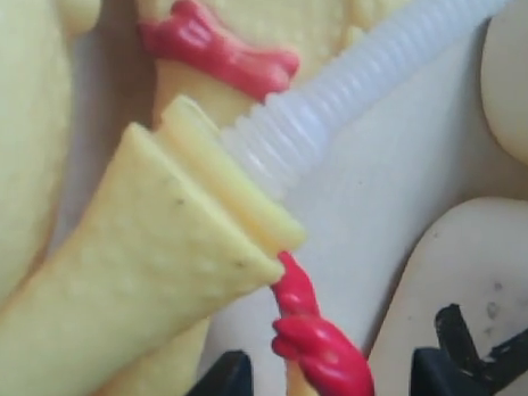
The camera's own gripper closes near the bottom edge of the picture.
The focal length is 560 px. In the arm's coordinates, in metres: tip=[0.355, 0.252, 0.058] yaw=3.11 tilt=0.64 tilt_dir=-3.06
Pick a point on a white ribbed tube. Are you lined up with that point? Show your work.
White ribbed tube: at (346, 89)
Spot straight below the gripper: (330, 388)
Offset right in the picture ≈ 0.005 m
Offset up in the picture ≈ 0.062 m
Picture right, in the arm's axes = (cos(yaw), sin(yaw)) = (cos(3.11), sin(3.11)) = (-1.000, 0.032)
Picture up, in the arm's axes = (-sin(yaw), cos(yaw)) = (-0.032, -1.000)
Move = offset right · picture right + offset up · picture up = 0.005 · (-1.000, 0.032) + 0.062 · (-0.032, -1.000) = (-0.007, -0.062) m
Target = tip + move = (0.355, 0.252) + (-0.007, -0.062) = (0.348, 0.190) m
Distance to move = √((-0.007)² + (-0.062)²) = 0.062 m
Lined up (within 0.02 m)? 0.062 ≥ 0.02, so no
